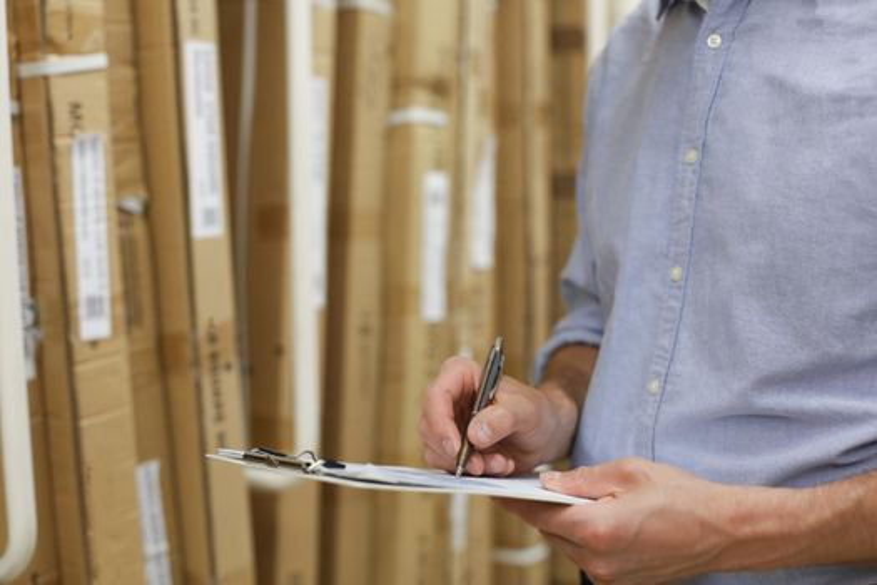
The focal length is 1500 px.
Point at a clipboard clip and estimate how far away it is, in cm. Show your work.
Location: (286, 460)
Endpoints: (219, 450), (343, 467)
Apparent span = √((343 − 219)² + (467 − 450)²) = 125 px
Actual span ≈ 10.0 cm
Depth = focal length × actual span / apparent span = 1500 × 10.0 / 125 = 120.0 cm
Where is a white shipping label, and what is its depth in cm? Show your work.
Location: (321, 183)
Endpoints: (319, 77), (321, 308)
Apparent span = √((321 − 319)² + (308 − 77)²) = 231 px
Actual span ≈ 26.8 cm
Depth = focal length × actual span / apparent span = 1500 × 26.8 / 231 = 174.0 cm
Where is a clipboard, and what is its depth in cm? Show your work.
Location: (391, 475)
Endpoints: (207, 455), (588, 502)
Apparent span = √((588 − 207)² + (502 − 455)²) = 384 px
Actual span ≈ 30.5 cm
Depth = focal length × actual span / apparent span = 1500 × 30.5 / 384 = 119.1 cm
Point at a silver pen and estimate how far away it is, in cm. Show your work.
Location: (481, 400)
Endpoints: (456, 475), (501, 338)
Apparent span = √((501 − 456)² + (475 − 338)²) = 144 px
Actual span ≈ 12.5 cm
Depth = focal length × actual span / apparent span = 1500 × 12.5 / 144 = 130.2 cm
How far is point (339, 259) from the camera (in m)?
1.847
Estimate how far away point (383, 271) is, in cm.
191.0
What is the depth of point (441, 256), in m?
1.935
